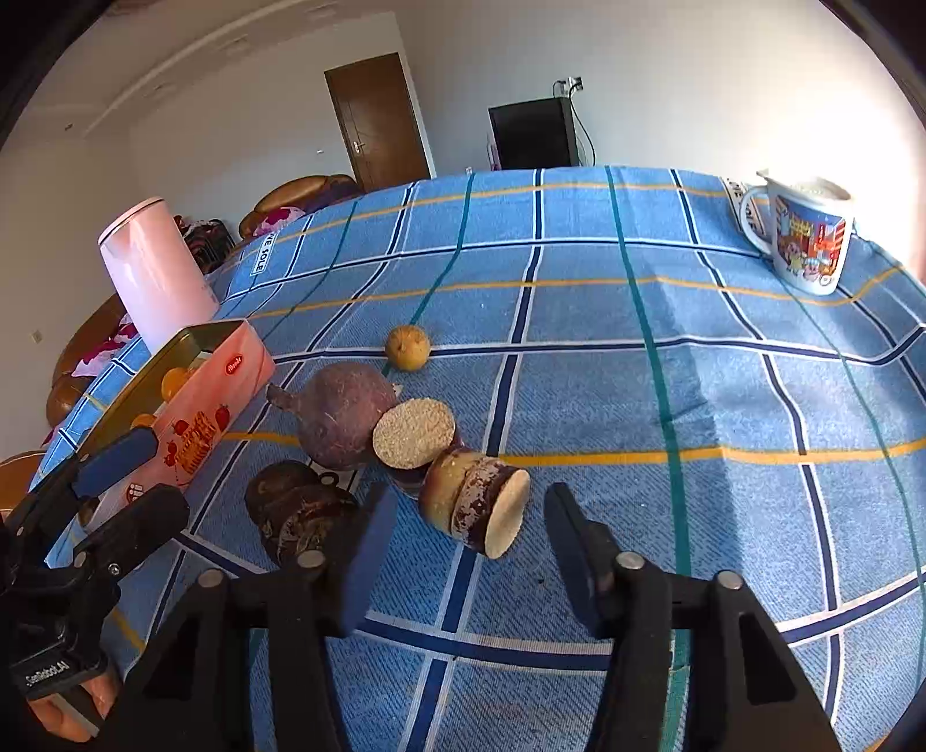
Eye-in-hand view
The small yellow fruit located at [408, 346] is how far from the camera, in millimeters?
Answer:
Roughly 197 millimeters.
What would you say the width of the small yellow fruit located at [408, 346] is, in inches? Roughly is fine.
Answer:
That'd be about 1 inch.
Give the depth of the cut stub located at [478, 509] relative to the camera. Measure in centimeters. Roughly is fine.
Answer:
Its depth is about 10 centimeters.
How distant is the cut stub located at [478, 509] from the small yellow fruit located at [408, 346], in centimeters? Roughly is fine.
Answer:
It's about 12 centimeters.
